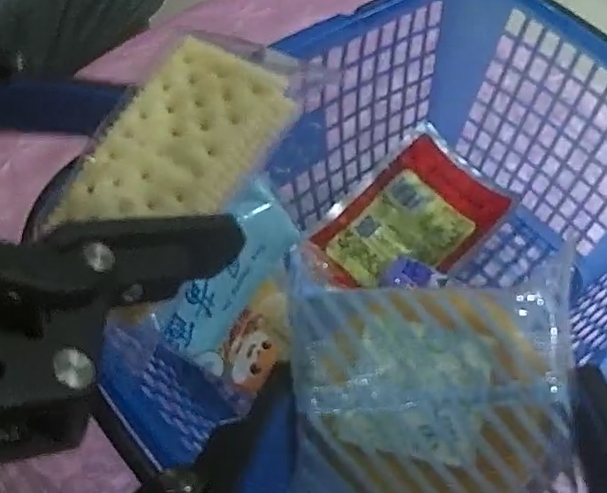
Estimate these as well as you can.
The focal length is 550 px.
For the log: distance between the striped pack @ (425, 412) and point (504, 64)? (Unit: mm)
Roughly 238 millimetres.

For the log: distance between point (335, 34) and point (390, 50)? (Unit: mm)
Roughly 45 millimetres.

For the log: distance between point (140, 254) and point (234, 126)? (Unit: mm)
Roughly 51 millimetres.

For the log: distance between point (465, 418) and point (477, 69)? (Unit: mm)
Roughly 244 millimetres.

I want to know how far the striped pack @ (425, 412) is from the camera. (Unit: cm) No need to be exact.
Roughly 10 centimetres.

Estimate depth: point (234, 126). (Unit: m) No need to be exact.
Roughly 0.15 metres.

